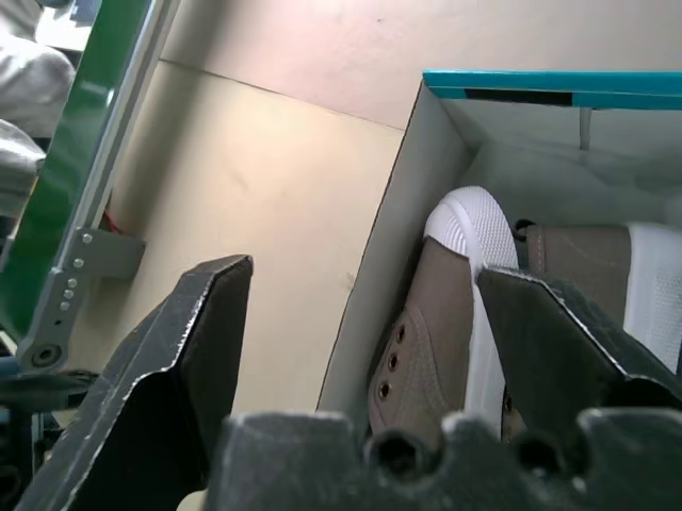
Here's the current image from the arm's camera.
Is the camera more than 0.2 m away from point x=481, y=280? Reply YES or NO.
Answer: NO
